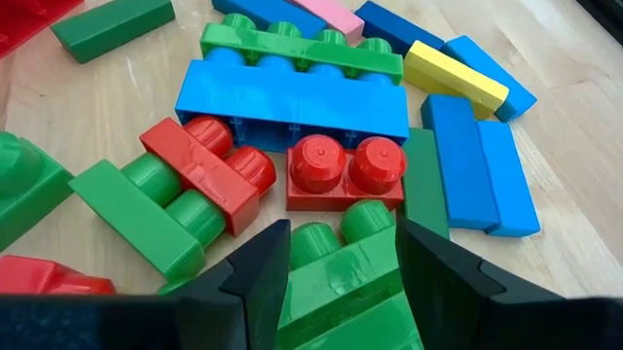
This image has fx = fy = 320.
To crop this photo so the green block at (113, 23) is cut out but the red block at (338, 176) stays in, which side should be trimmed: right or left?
Left.

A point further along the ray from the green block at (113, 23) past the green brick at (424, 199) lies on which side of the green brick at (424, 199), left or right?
Right.

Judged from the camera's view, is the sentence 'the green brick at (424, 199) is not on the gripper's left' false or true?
True.

